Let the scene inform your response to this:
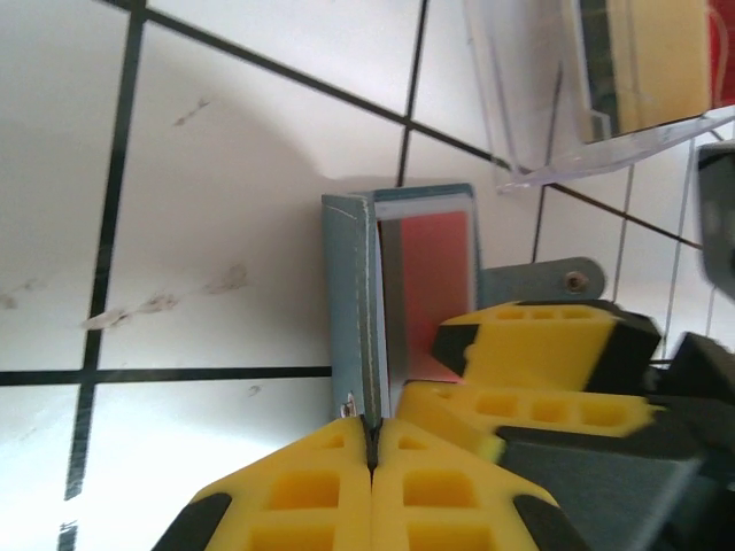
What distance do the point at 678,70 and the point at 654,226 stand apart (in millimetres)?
160

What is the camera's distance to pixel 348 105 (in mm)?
164

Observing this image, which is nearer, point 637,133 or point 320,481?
point 320,481

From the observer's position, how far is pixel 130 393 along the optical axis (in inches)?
5.05

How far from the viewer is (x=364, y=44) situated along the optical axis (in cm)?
16.6

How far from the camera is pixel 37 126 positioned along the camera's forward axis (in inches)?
4.35

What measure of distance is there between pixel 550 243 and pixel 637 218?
11.1 cm

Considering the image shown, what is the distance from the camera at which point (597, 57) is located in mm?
205

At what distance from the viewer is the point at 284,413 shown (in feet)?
0.52

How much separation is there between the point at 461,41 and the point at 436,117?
0.04 metres

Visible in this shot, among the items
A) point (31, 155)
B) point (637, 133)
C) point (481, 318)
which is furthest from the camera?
point (637, 133)

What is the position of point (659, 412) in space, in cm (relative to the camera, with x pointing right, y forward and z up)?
(6.7, 10.2, -3.1)

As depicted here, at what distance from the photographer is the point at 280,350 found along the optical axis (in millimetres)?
156

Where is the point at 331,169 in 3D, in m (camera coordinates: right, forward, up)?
(-0.012, 0.162, 0.039)

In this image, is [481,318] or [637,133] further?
[637,133]

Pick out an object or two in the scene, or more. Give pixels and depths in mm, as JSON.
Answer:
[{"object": "tray", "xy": [517, 103], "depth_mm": 220}]

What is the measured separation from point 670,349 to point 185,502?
0.39 metres

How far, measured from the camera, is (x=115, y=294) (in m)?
0.12
